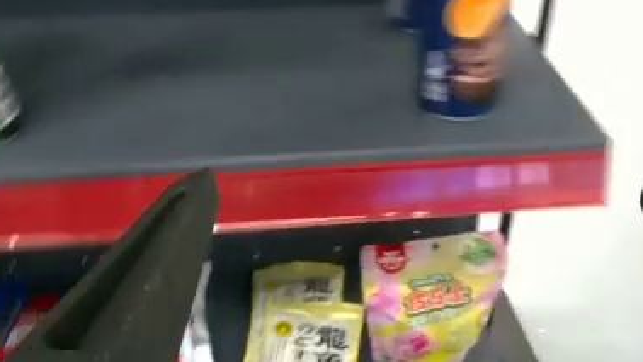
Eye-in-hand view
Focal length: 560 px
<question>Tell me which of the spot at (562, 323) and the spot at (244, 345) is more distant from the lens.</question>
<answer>The spot at (562, 323)</answer>
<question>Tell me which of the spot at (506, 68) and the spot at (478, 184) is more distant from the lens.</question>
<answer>The spot at (506, 68)</answer>
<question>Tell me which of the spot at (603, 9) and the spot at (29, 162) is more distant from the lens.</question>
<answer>The spot at (603, 9)</answer>
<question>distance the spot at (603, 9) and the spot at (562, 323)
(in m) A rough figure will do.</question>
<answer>2.12 m</answer>
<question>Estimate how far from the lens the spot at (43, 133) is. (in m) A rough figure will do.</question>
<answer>0.43 m</answer>
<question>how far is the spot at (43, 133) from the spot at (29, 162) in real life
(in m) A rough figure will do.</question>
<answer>0.04 m</answer>
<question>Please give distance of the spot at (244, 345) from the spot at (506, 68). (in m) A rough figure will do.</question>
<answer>0.54 m</answer>
